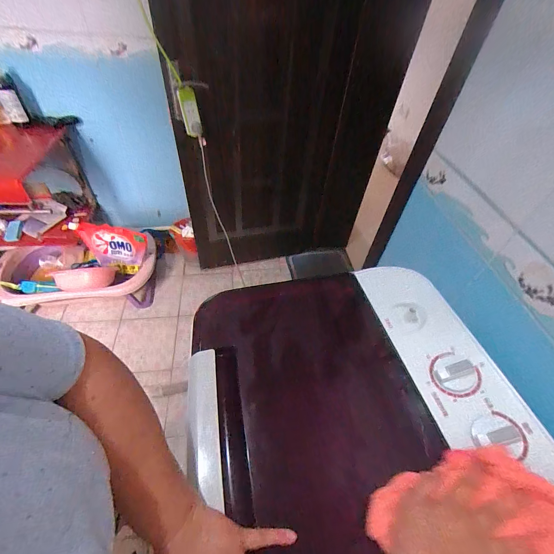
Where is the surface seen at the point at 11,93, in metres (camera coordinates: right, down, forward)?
(-1.186, -0.821, 1.265)

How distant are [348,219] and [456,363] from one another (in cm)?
144.3

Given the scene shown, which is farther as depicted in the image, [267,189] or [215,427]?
[267,189]

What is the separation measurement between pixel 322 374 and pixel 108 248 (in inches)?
57.23

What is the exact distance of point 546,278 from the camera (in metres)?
0.426

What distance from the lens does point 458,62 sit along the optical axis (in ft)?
1.806

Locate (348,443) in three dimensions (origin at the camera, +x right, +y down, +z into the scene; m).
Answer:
(0.106, 0.248, 0.421)

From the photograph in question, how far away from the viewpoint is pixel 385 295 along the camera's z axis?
1.791ft

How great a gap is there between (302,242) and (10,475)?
171.5cm

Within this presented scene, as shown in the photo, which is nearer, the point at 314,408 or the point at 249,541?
the point at 249,541

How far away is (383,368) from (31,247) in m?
1.898

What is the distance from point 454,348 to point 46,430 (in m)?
0.517

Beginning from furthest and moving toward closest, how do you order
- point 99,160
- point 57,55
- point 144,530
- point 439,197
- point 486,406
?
point 99,160 → point 57,55 → point 439,197 → point 486,406 → point 144,530

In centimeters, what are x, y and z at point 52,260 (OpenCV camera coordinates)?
(-134.8, -9.9, 170.5)

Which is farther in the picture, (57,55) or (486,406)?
(57,55)

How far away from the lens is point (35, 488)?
190 mm

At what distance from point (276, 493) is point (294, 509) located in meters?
0.029

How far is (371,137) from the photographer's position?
129.4 cm

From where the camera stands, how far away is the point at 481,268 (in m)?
0.550

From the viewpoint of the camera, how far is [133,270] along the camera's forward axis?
159.4 centimetres

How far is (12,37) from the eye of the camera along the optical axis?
3.997 ft

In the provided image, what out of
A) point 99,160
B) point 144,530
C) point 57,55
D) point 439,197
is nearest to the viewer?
point 144,530

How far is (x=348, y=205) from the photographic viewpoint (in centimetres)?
167.1
